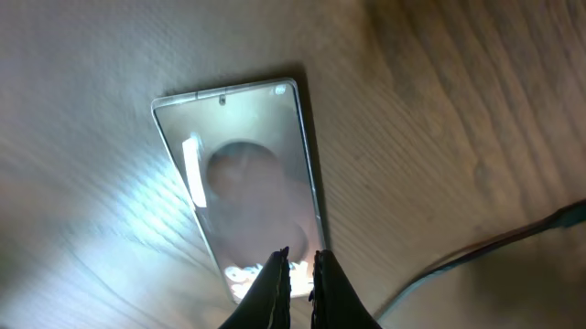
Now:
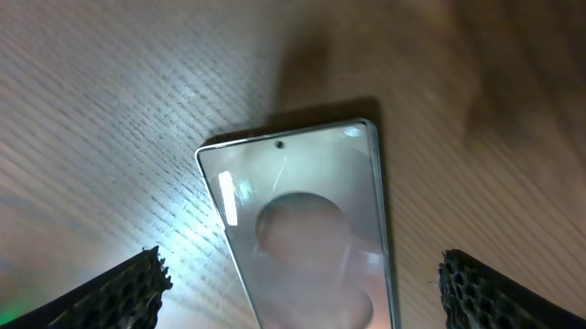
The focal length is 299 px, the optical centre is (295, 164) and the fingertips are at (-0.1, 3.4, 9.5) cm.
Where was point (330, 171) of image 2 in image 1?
[264, 123]
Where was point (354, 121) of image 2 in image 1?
[282, 80]
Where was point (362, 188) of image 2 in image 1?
[291, 137]
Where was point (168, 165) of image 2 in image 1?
[128, 122]
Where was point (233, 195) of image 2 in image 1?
[185, 145]
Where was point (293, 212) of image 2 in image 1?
[236, 158]
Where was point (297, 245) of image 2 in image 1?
[240, 186]
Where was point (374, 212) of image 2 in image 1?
[302, 157]
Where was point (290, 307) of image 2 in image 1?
[240, 242]
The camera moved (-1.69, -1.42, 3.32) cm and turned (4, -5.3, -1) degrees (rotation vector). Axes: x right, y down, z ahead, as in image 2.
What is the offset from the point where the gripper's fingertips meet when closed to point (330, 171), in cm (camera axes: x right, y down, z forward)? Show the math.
Same point in image 1: (264, 123)
Lens distortion: small
Without the rotation = (264, 123) rotated by (-4, 5.3, 1) degrees = (292, 144)
Disparity in x = 292 - 330 = -38 px
Pixels from centre = 292 - 295 = -3 px
Depth = (focal length * move right - pixels from centre * move ahead) / disparity = (299 * (-1.69) - (-3) * 3.32) / (-38) = (-505.31 - (-9.96)) / (-38) = -495.35 / (-38) = 13.0 cm
Right of the camera = (x - centre x) * depth / focal length = (330 - 295) * 13.0 / 299 = 1.5 cm
Down from the camera = (y - centre y) * depth / focal length = (171 - 164) * 13.0 / 299 = 0.3 cm
From the fingertips = (right, down, depth) - fingertips = (1.5, 0.3, 13.0) - (-0.1, 3.4, 9.5) = (1.6, -3.1, 3.5) cm
Would the fingertips close on that exact spot? no
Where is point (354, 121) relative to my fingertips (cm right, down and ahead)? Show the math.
Same point in image 1: (282, 80)
Lens distortion: small
Without the rotation = (282, 80) rotated by (-4, 5.3, 1) degrees = (311, 102)
Disparity in x = 311 - 354 = -43 px
Pixels from centre = 311 - 295 = 16 px
Depth = (focal length * move right - pixels from centre * move ahead) / disparity = (299 * (-1.69) - 16 * 3.32) / (-43) = (-505.31 - 53.12) / (-43) = -558.43 / (-43) = 13.0 cm
Right of the camera = (x - centre x) * depth / focal length = (354 - 295) * 13.0 / 299 = 2.6 cm
Down from the camera = (y - centre y) * depth / focal length = (121 - 164) * 13.0 / 299 = -1.9 cm
From the fingertips = (right, down, depth) - fingertips = (2.6, -1.9, 13.0) - (-0.1, 3.4, 9.5) = (2.7, -5.3, 3.5) cm
Would the fingertips close on that exact spot? no
